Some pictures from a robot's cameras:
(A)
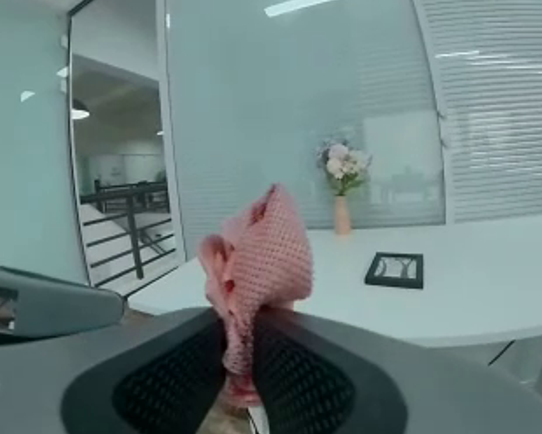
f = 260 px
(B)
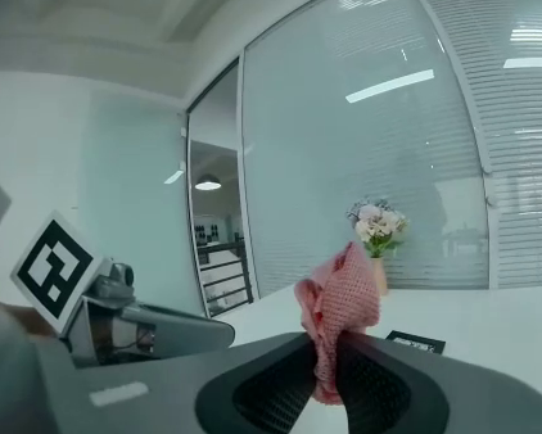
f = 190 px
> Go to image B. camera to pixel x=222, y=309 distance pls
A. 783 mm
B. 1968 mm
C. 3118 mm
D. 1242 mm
B.
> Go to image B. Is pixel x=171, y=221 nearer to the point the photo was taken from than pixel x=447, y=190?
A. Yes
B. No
B.
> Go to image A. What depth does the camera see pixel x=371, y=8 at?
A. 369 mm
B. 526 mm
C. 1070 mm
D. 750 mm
D.
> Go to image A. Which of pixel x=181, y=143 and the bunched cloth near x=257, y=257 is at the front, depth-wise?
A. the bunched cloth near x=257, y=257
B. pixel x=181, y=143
A.
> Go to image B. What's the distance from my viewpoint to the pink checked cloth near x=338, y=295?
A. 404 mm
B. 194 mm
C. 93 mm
C.
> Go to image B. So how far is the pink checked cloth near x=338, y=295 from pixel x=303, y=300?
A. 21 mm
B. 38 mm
A.
